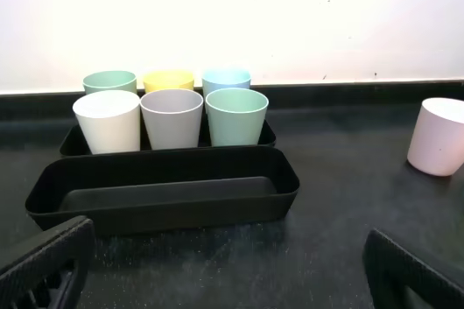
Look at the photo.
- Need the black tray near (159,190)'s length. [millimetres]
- 258 mm.
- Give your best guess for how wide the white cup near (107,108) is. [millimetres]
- 64 mm.
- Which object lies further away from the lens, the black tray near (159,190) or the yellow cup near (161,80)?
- The yellow cup.
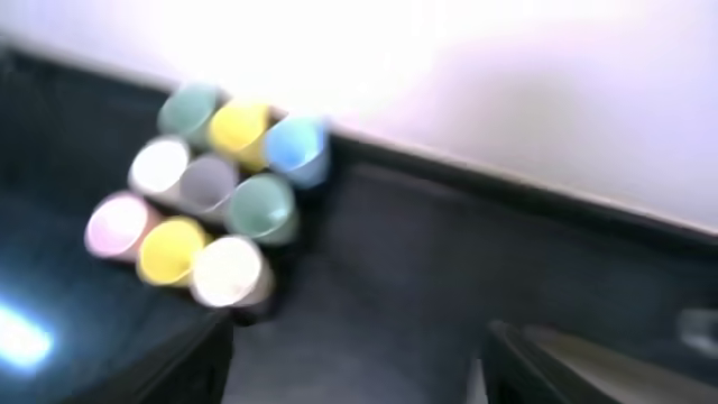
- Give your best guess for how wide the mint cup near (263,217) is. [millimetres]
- 78 mm.
